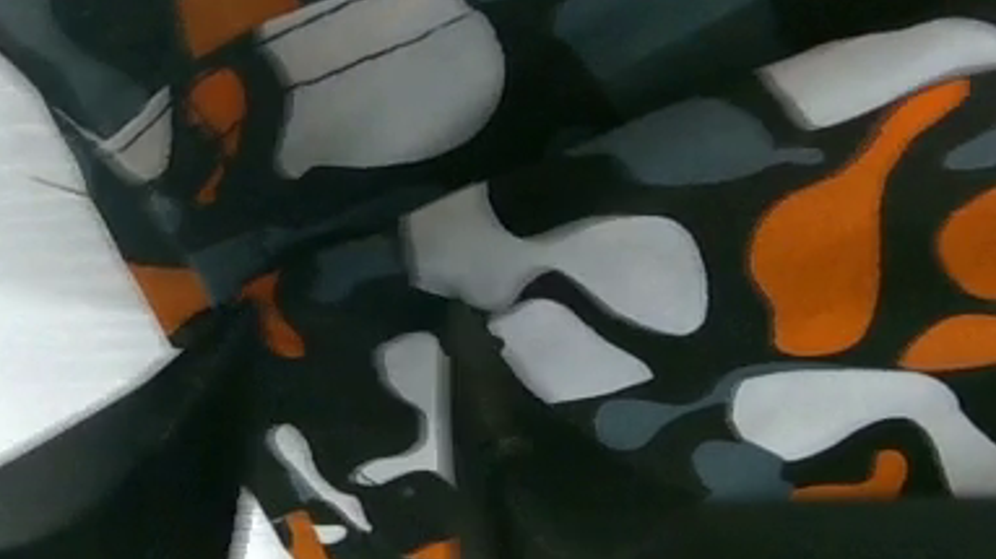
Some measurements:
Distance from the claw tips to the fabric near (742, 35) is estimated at 6.5 cm.
